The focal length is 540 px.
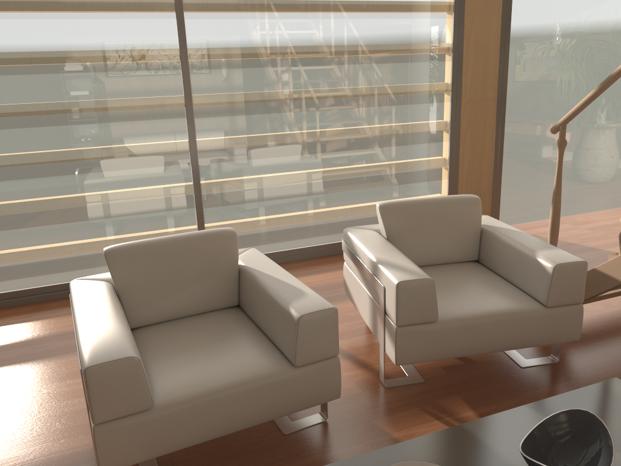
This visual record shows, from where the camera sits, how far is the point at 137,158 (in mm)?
3664

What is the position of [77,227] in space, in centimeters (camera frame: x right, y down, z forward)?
(-157, -4, 364)

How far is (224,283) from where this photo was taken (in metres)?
2.43

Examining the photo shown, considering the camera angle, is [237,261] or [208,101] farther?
[208,101]

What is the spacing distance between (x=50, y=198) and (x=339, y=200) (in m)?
2.07

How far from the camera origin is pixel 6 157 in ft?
11.1

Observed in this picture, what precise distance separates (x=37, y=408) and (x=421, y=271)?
6.00ft

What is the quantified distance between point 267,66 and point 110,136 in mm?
1181

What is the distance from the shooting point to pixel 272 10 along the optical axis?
372cm

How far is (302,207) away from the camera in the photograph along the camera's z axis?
4167 millimetres

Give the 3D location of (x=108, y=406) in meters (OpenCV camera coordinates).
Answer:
(-0.63, 0.54, 1.68)

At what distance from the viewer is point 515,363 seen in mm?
2648

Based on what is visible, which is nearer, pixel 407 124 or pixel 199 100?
pixel 199 100

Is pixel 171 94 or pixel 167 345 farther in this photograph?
pixel 171 94

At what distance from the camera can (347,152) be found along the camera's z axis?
4.19m

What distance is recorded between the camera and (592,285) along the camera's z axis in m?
2.65

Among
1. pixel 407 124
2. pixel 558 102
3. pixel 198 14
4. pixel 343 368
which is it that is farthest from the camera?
pixel 558 102

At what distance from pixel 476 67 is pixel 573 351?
2.58 m

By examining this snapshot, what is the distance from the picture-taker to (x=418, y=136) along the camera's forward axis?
438cm

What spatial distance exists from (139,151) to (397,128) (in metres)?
1.98

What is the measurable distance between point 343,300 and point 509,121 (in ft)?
7.85

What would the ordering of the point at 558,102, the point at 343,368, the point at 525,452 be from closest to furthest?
the point at 525,452 → the point at 343,368 → the point at 558,102

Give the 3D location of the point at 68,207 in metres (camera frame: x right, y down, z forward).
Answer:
(-1.61, -0.17, 3.59)
